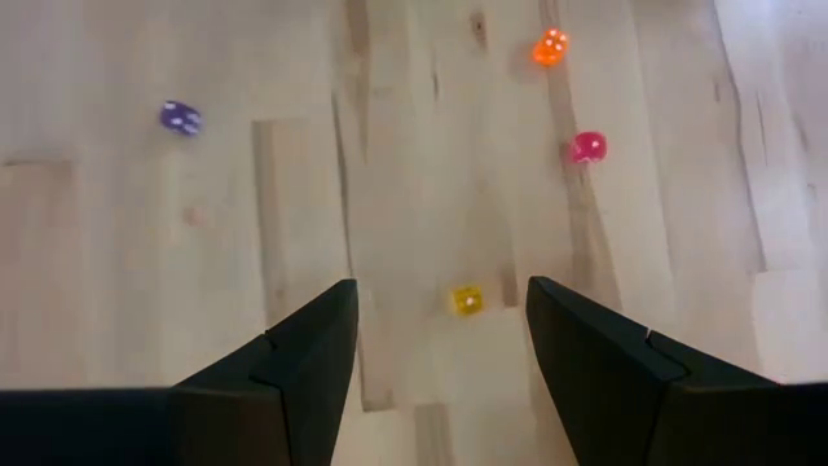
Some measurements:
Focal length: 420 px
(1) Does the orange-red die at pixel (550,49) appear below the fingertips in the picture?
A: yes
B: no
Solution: B
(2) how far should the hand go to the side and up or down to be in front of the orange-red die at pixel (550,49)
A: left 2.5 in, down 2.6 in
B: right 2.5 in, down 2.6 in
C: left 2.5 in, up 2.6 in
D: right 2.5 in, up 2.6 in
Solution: D
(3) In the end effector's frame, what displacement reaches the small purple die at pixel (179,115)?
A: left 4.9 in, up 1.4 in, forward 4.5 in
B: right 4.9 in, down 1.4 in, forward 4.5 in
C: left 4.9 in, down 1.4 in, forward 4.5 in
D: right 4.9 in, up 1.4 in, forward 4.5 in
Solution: A
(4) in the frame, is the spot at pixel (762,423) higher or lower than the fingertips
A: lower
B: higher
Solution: A
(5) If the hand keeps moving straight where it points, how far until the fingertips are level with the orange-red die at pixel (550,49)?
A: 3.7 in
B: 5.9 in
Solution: B
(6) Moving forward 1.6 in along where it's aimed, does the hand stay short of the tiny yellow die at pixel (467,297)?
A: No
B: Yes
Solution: B
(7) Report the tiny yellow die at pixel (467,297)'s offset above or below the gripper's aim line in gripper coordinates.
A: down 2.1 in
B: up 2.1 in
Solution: A
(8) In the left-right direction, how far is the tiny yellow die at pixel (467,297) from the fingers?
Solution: right 0.7 in
